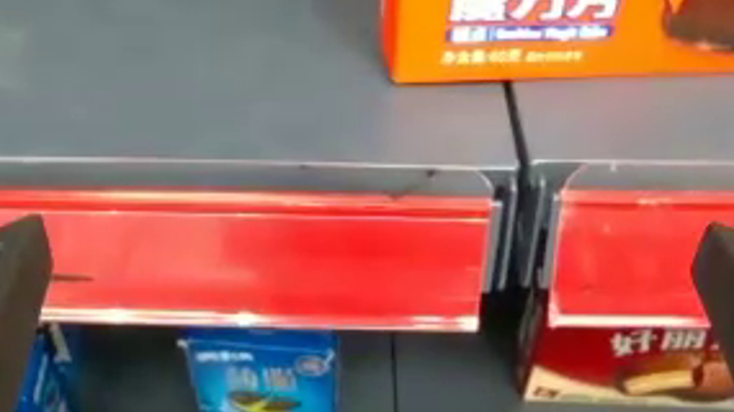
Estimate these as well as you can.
**Could you estimate how far point (606, 382) is from the camera?
(A) 596 mm
(B) 1235 mm**
A

**how about point (276, 346), is it farther than 300 mm from the camera
(A) No
(B) Yes**
B

**How far from point (204, 289) is point (606, 382)?
(A) 424 mm
(B) 237 mm**
A

**How far back from the lens is point (184, 287)?
(A) 244 mm
(B) 442 mm**
A

**What's the as-the-crow-flies distance from point (155, 96) to point (184, 287)?
(A) 102 mm
(B) 173 mm
(C) 60 mm**
C

